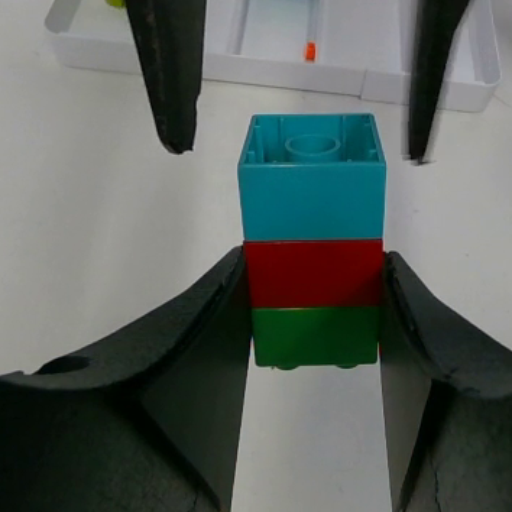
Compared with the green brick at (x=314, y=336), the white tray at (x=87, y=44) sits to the left in the photo.
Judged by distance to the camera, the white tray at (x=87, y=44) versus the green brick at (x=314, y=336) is farther.
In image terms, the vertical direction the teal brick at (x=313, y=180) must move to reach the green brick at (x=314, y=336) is down.
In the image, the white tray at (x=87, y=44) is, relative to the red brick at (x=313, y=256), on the left.
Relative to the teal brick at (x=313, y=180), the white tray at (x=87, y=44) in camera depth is farther.
